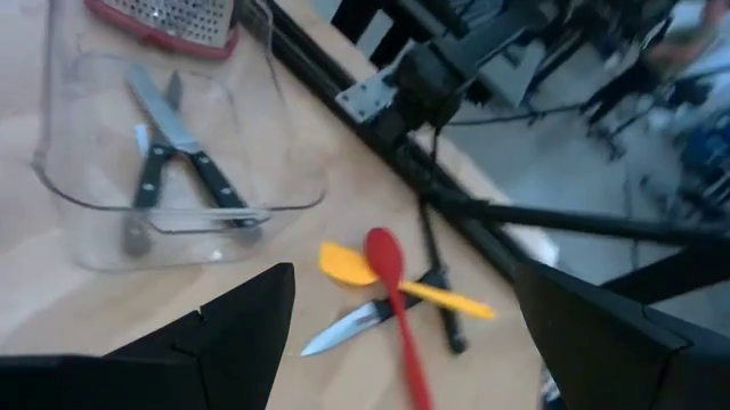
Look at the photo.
Query: Teleop check: in the wrist view, should I jog up or down to line up with the red spoon seen at 395,298, and how far?
A. down 0.157 meters
B. up 0.157 meters
Result: A. down 0.157 meters
Query: how far to the yellow spatula seen at 346,264 from the fingertips
A. 0.273 meters
B. 0.425 meters
C. 0.663 meters
Result: A. 0.273 meters
Query: How far forward along the gripper's pointing direction does the red spoon seen at 395,298 sit relative to the gripper's fingertips?
A. 0.343 meters
B. 0.223 meters
Result: B. 0.223 meters
